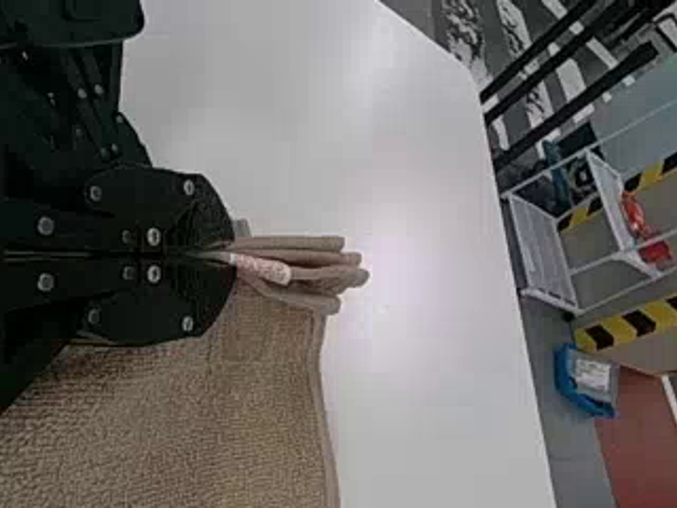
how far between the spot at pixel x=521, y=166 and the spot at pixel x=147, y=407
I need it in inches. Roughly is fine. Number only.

102

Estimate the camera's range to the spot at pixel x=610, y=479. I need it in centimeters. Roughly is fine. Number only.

174

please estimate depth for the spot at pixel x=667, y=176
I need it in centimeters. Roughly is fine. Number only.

190

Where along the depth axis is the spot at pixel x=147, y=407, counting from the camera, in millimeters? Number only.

247

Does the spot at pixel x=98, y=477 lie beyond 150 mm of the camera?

Yes

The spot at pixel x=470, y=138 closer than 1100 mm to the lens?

Yes

